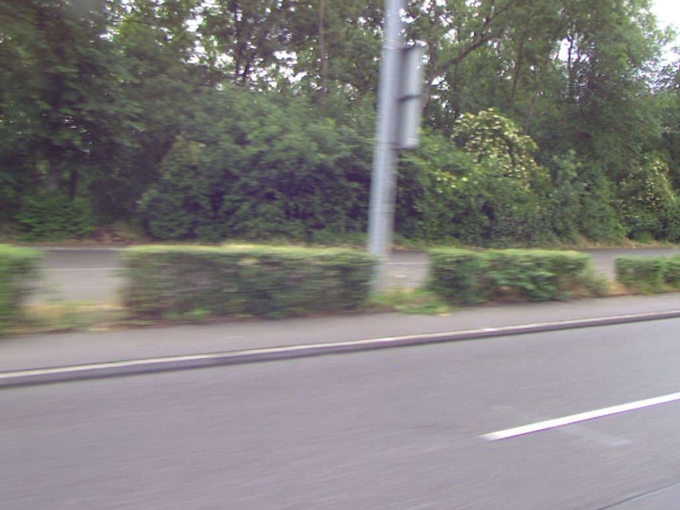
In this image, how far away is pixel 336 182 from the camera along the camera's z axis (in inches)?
1005

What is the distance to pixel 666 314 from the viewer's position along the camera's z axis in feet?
40.5

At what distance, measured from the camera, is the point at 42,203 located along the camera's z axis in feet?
77.0

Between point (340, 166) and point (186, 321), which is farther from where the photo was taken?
point (340, 166)

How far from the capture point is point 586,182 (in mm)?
39080

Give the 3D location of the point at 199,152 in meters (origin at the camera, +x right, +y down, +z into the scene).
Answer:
(-5.47, -3.82, 24.55)

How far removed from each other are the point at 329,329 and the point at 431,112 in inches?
1737

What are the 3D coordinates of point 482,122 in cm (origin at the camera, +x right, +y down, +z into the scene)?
(697, -635, 3271)

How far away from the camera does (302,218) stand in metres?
25.1

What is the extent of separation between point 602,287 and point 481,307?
434cm

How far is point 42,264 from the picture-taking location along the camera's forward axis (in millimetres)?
7421

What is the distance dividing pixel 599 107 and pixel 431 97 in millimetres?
12385

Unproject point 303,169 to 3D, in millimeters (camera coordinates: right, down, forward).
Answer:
(-1356, -3011, 23320)

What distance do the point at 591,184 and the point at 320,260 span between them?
33.1 metres

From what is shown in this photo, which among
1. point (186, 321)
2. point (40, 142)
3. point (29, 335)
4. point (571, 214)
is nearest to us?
point (29, 335)

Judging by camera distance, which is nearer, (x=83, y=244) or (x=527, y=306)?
(x=527, y=306)

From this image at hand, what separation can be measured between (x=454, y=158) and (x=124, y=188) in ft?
49.7

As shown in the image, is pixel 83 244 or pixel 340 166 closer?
pixel 83 244

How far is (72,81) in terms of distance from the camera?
21.8m

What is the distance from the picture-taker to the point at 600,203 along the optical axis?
131 ft

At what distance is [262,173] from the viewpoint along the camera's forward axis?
23.4 m

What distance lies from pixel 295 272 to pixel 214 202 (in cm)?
2080

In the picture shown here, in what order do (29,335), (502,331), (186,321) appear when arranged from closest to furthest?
(29,335) → (186,321) → (502,331)
